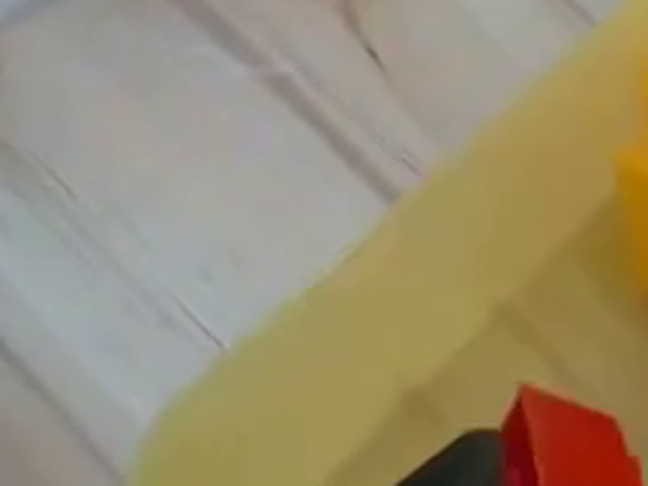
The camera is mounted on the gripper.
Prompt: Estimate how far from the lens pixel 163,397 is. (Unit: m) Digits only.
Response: 0.205

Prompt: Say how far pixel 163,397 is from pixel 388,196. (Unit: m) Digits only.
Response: 0.064

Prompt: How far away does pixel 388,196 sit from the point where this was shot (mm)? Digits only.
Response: 222

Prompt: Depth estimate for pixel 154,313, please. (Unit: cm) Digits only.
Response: 21.3

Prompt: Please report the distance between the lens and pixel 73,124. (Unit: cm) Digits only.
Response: 23.4

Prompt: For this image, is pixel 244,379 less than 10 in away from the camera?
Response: yes

